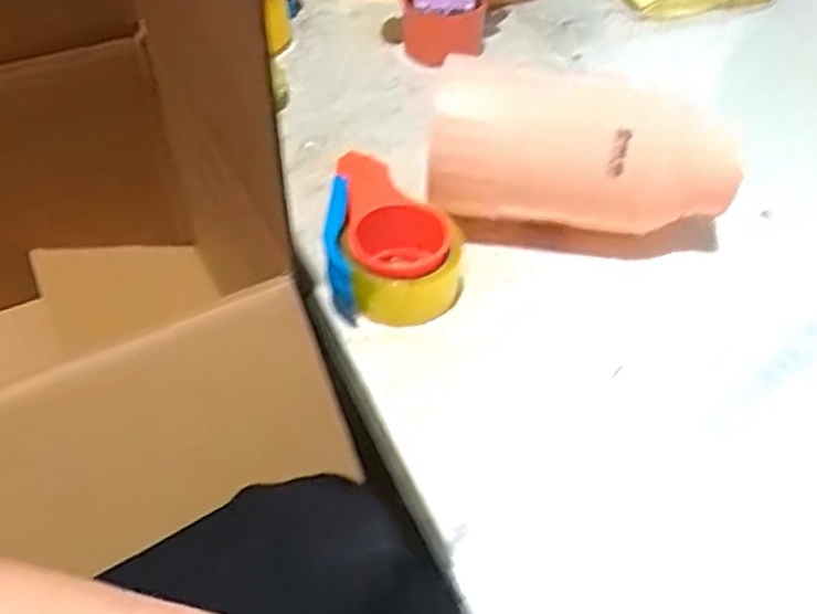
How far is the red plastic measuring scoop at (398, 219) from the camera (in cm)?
61.3
